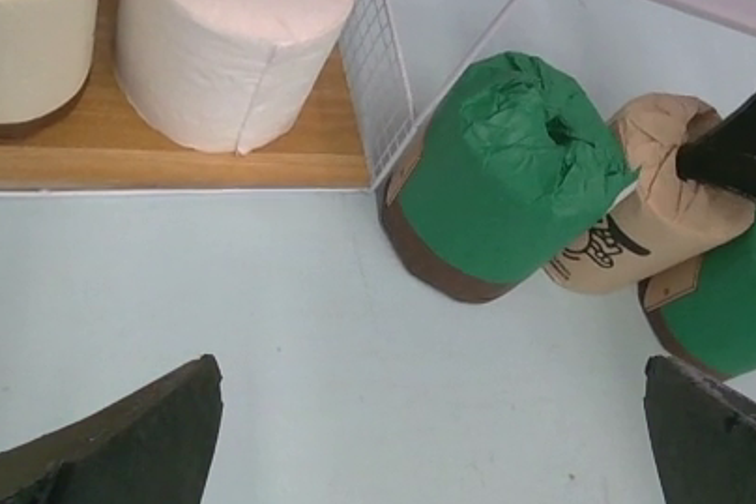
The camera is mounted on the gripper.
With pixel columns counted from the left edge, is the centre column minus the tan roll's column positive or negative?
negative
Seen from the wrist camera, should the robot steer its gripper right or left to approach the tan roll?
right
